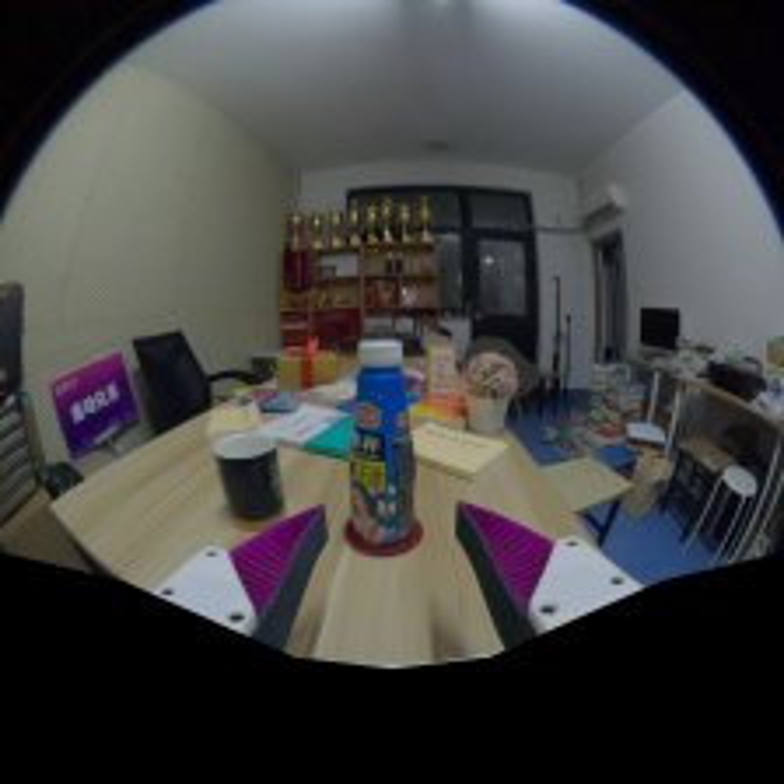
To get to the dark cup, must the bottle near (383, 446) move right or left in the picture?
left

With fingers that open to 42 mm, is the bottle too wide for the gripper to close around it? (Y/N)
Y

